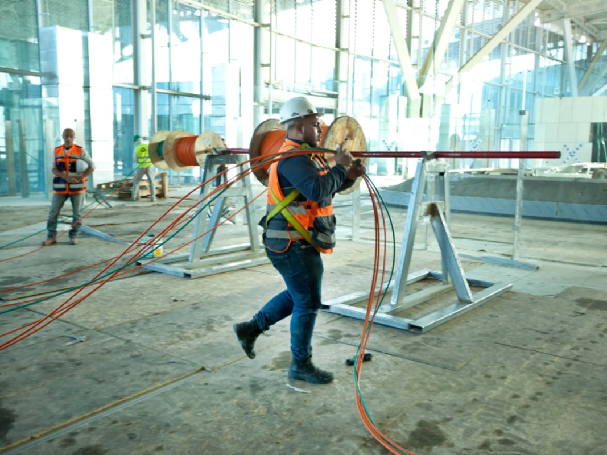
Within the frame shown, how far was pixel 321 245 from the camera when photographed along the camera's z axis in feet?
11.5

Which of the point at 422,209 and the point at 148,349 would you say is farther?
the point at 422,209

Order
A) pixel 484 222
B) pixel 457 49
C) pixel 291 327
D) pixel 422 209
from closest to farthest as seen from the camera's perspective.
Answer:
pixel 291 327, pixel 422 209, pixel 484 222, pixel 457 49

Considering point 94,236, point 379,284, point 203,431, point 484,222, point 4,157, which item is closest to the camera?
point 203,431

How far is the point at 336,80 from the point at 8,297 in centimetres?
2226

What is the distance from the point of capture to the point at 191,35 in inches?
810

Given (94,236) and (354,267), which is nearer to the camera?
(354,267)

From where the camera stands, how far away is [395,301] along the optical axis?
5.28 meters

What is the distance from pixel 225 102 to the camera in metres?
19.6

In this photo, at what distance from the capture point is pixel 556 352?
4.27 metres

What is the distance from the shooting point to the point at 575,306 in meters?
5.63

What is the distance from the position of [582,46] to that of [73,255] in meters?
10.5

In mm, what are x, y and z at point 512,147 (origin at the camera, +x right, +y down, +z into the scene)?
(4869, -1878, 12420)

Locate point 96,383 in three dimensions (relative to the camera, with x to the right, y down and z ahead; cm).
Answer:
(-140, 105, 359)

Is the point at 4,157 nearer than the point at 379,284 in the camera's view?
No

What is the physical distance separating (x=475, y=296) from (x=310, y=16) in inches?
837

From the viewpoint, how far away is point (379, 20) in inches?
1051

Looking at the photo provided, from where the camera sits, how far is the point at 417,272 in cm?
695

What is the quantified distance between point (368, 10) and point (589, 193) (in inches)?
752

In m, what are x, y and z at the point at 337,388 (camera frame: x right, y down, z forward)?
(0.23, 1.08, 3.58)

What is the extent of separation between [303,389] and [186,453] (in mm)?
996

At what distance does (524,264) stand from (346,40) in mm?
20264

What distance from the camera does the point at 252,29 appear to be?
22.5m
